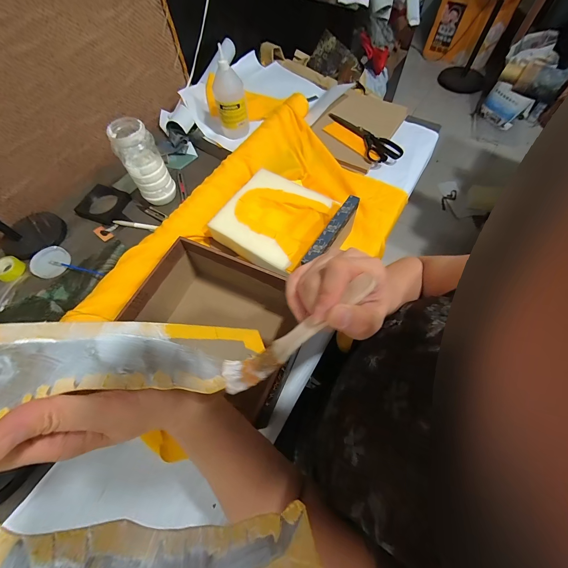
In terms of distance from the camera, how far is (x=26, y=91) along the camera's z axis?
540 mm

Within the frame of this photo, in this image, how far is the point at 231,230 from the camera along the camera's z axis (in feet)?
1.738

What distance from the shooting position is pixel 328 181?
2.169ft

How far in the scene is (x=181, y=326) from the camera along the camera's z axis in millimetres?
233

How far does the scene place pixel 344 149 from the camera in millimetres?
715

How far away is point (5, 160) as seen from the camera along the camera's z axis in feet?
1.855

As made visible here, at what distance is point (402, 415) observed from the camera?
0.794 ft

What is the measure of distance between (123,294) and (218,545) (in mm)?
444

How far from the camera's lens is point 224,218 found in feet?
1.782

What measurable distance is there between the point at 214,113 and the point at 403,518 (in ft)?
3.004

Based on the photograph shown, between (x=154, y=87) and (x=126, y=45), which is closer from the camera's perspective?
(x=126, y=45)

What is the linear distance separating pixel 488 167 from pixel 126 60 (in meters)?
1.901

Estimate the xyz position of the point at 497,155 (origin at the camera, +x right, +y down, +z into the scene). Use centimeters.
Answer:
(135.2, -81.9, 170.5)

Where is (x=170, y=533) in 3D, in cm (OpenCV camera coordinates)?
(-6.0, 13.3, 14.3)

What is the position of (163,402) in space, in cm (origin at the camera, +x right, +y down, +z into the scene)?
(-8.2, 8.1, 18.4)

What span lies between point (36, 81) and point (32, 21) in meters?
0.096

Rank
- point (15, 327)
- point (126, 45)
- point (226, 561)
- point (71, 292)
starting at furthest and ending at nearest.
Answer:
point (126, 45) → point (71, 292) → point (15, 327) → point (226, 561)

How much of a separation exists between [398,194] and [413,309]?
0.425 meters

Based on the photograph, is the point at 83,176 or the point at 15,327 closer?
the point at 15,327

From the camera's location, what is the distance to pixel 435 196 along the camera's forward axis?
1510mm

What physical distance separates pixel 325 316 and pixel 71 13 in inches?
31.46

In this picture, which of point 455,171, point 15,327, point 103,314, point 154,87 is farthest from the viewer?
point 455,171

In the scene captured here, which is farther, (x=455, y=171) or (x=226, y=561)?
(x=455, y=171)
